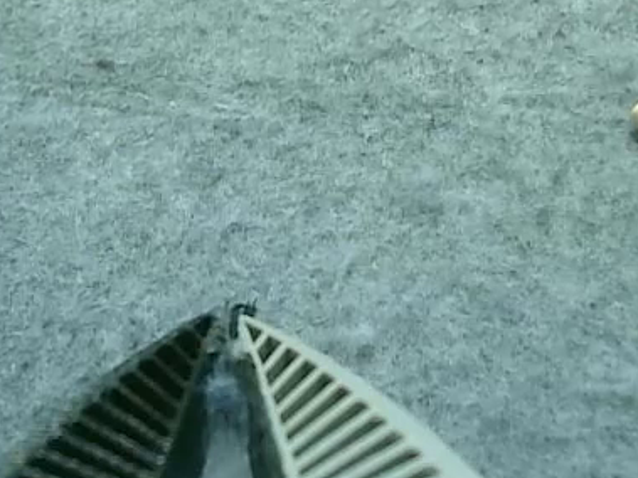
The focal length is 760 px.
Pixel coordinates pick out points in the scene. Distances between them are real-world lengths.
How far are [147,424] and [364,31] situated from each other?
0.465ft

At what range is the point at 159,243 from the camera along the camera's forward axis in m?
0.194

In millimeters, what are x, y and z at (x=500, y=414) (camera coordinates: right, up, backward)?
(38, -37, -166)

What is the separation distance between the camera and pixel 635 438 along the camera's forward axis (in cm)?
16.1

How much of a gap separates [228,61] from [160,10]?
0.102 ft

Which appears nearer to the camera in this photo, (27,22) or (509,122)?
(509,122)

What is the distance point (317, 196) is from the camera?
19.3 centimetres

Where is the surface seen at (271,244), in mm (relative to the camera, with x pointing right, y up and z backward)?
(-12, -1, -189)

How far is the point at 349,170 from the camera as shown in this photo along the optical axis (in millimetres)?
194

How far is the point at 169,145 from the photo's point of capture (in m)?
0.205

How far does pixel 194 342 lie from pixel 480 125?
4.07 inches

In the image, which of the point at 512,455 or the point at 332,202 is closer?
the point at 512,455

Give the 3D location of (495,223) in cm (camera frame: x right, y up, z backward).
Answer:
(4.2, 0.4, -18.3)

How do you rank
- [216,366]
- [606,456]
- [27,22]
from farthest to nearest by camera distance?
[27,22] → [606,456] → [216,366]

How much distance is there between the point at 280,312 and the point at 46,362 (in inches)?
2.33

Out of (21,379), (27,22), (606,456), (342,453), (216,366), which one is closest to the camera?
(342,453)

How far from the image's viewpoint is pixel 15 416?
180mm

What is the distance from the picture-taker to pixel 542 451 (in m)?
0.162

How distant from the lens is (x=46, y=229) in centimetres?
20.0

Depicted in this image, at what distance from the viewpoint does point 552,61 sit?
19.9 cm

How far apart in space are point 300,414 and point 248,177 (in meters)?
0.102

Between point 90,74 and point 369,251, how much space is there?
0.101 meters

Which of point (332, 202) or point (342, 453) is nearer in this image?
point (342, 453)
